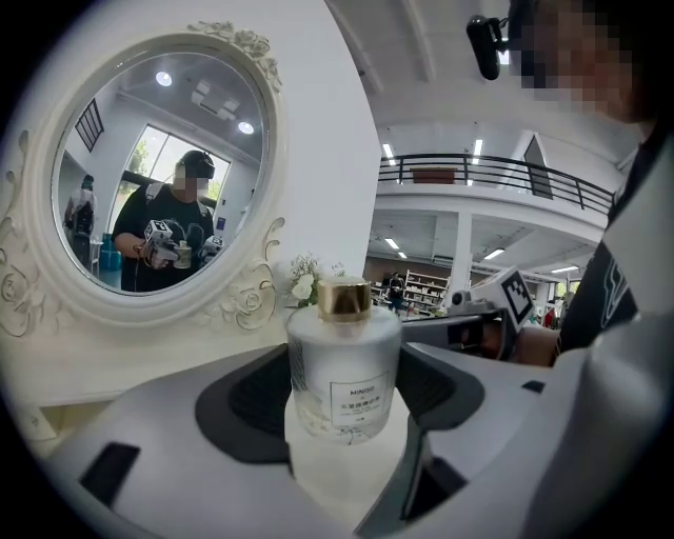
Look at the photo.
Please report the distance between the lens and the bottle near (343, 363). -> 6.0 centimeters.
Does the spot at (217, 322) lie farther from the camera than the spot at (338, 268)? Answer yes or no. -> No.
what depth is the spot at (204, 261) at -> 27.4 centimeters.
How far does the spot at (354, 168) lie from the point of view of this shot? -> 74.6 centimeters.
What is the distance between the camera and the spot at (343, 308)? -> 7.0 centimeters.
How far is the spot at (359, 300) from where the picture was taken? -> 7.2 centimeters.
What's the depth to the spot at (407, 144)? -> 374.3 centimeters.
